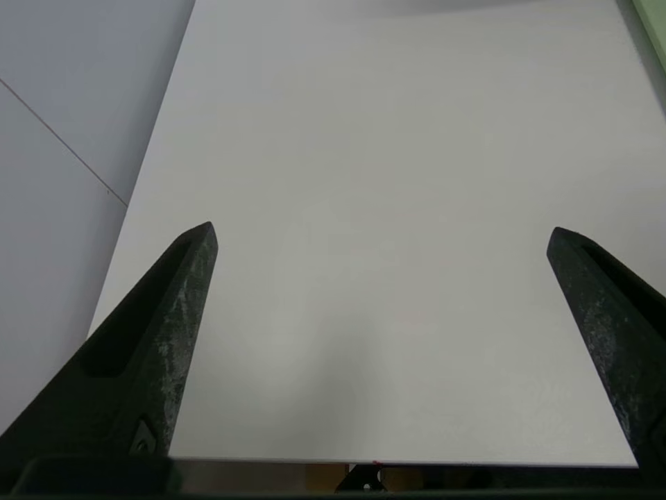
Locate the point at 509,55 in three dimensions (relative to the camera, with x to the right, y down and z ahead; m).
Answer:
(0.150, -0.164, 0.372)

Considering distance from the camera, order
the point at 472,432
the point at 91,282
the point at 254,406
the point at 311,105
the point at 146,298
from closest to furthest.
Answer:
the point at 146,298
the point at 472,432
the point at 254,406
the point at 91,282
the point at 311,105

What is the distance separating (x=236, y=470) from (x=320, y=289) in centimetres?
11.6

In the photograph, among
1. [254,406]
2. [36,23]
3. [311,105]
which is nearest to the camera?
[254,406]

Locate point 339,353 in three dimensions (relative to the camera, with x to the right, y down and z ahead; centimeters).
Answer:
(0.4, 6.2, 27.1)

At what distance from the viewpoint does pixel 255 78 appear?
414mm

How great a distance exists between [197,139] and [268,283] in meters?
0.161

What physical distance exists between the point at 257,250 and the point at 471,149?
17.3cm

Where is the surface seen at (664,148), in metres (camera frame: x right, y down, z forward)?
(0.232, -0.071, 0.302)

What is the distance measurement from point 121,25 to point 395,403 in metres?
0.372

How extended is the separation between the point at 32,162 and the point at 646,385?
0.340 metres

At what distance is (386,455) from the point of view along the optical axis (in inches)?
9.38

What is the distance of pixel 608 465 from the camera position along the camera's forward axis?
0.216m

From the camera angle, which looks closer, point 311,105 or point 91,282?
point 91,282

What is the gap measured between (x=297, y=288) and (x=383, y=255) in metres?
0.061

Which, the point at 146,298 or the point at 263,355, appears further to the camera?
the point at 263,355

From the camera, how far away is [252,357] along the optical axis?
279mm

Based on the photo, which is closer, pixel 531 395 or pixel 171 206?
pixel 531 395

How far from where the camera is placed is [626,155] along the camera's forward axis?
30.4cm

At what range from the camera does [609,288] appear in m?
0.091

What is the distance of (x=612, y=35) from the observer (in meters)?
0.364

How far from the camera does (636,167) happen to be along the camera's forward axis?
0.298 metres

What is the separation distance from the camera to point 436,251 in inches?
11.55
